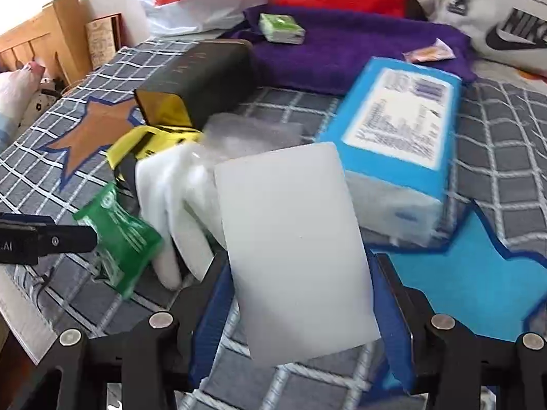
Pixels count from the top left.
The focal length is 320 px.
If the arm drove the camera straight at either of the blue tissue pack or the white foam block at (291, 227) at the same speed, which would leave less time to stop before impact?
The white foam block
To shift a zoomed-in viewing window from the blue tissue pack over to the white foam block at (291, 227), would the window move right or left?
Left
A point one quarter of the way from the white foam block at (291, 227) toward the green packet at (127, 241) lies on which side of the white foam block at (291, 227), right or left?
Left
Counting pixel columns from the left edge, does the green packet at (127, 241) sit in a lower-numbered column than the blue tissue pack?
Yes
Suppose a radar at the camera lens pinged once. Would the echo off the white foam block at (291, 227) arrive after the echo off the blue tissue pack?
No
